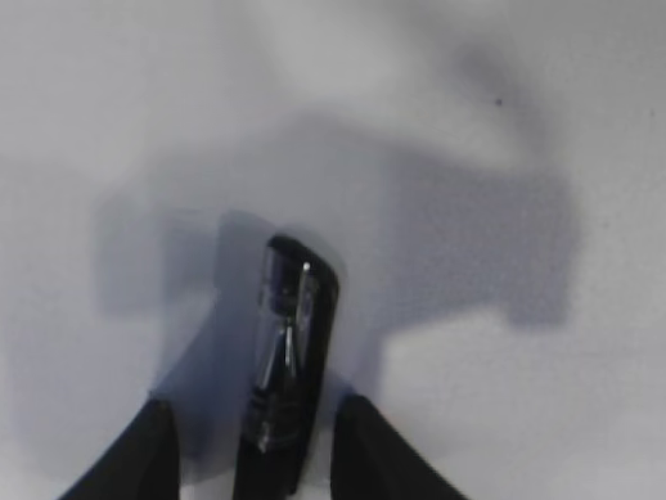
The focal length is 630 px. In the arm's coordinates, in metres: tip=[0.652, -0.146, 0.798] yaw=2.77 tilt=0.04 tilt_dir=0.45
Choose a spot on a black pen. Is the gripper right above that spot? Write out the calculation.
Black pen: at (287, 348)
Spot straight below the gripper: (251, 417)
Gap right in the picture ≈ 0.005 m
Gap up in the picture ≈ 0.019 m
Picture right, in the arm's axes = (cos(yaw), sin(yaw)) = (cos(2.77), sin(2.77)) = (-0.932, 0.363)
Picture up, in the arm's axes = (-sin(yaw), cos(yaw)) = (-0.363, -0.932)
Move = gap right × picture right + gap up × picture up = 0.005 × (-0.932, 0.363) + 0.019 × (-0.363, -0.932) = (-0.012, -0.016) m
Target = tip + move = (0.652, -0.146) + (-0.012, -0.016) = (0.640, -0.162) m
Length of the move = √((-0.012)² + (-0.016)²) = 0.02000 m
Lined up (within 0.02 m)? 0.02000 ≥ 0.02, so no
